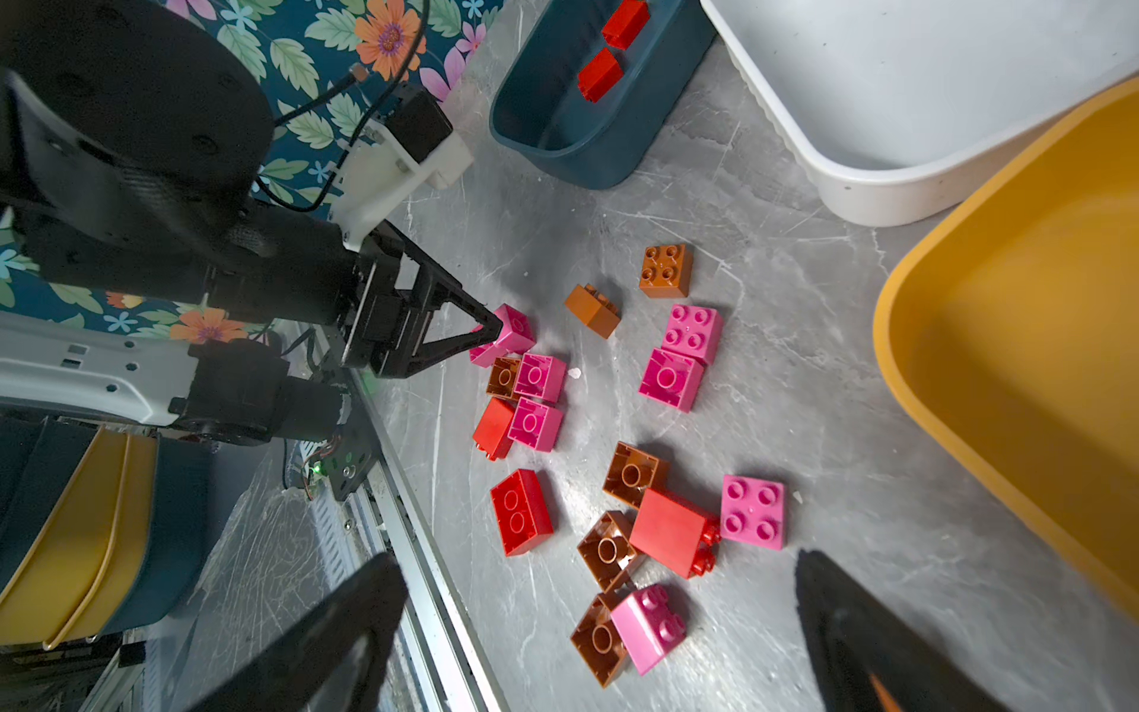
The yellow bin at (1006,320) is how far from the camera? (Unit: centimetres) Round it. approximately 20 centimetres
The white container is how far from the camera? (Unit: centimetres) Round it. approximately 25 centimetres
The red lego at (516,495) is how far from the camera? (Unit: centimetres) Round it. approximately 30 centimetres
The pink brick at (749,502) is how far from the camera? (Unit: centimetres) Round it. approximately 22 centimetres
